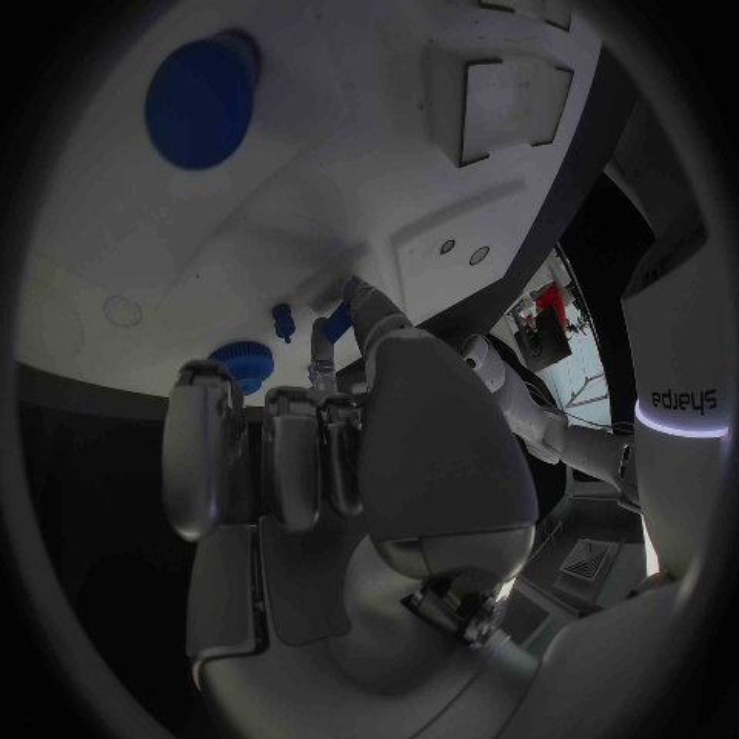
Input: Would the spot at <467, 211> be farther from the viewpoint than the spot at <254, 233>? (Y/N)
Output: Y
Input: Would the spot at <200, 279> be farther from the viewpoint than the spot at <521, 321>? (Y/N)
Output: N
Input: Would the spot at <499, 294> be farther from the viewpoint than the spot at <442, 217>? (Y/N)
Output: Y
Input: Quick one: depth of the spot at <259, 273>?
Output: approximately 10.4 centimeters
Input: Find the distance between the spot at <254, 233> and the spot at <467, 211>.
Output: approximately 13.1 centimeters
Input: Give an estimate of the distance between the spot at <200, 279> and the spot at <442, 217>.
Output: approximately 14.9 centimeters
